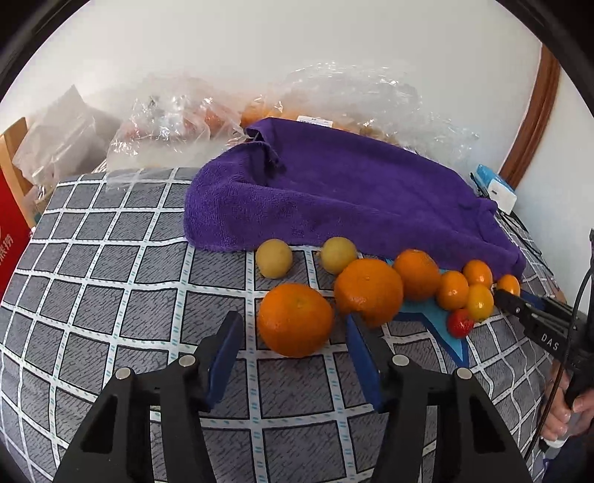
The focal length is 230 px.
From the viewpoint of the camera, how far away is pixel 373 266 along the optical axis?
126 millimetres

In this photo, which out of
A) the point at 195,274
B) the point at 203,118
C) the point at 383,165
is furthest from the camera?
the point at 383,165

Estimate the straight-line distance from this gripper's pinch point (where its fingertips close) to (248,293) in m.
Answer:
0.033

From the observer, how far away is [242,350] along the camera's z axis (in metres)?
0.115

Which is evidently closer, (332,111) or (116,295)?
(116,295)

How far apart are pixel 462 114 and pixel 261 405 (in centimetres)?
65.7

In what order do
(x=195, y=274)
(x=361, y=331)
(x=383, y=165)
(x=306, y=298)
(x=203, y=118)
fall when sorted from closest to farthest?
(x=361, y=331)
(x=306, y=298)
(x=195, y=274)
(x=203, y=118)
(x=383, y=165)

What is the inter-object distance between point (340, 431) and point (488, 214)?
330mm

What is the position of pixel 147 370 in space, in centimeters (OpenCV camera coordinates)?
(-7.9, 6.0, 9.3)

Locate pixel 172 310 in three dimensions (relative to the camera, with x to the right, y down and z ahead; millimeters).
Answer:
(-72, 31, 118)

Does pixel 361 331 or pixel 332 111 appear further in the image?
pixel 332 111

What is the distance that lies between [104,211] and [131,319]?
0.123 m

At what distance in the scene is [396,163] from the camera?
1.016 ft

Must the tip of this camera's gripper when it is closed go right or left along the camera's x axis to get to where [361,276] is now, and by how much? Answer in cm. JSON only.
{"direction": "right", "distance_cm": 3.7}

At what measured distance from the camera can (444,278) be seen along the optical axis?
0.150m

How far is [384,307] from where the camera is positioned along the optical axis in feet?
0.378

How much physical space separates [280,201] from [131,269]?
0.116 meters

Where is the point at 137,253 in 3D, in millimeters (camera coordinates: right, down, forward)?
(-117, -3, 140)

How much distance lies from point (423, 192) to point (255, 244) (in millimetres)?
259

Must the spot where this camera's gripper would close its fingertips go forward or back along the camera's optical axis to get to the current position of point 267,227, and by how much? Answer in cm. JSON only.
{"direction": "forward", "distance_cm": 2.4}

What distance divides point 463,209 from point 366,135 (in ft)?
0.682

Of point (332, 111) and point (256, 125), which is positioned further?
point (332, 111)

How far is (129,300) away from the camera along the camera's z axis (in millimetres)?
116

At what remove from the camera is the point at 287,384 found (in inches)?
4.14

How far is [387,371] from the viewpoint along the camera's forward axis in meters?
0.065

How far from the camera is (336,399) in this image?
0.333 feet

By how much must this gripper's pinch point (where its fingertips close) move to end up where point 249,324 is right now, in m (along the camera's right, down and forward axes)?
(-0.026, 0.004, -0.004)
